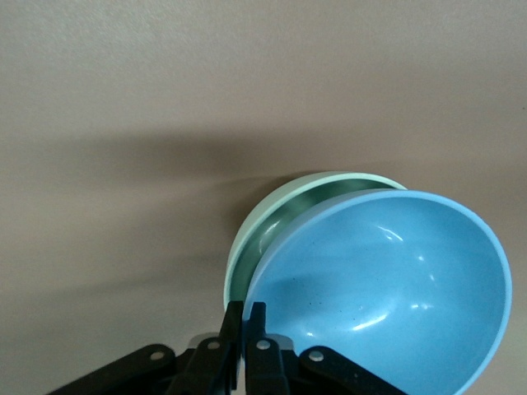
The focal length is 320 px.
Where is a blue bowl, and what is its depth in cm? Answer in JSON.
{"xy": [392, 279], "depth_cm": 17.8}
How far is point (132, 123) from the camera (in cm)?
18.1
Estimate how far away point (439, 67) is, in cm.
22.1
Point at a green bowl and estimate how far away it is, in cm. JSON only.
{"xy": [239, 267], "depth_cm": 19.1}
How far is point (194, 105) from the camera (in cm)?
18.7
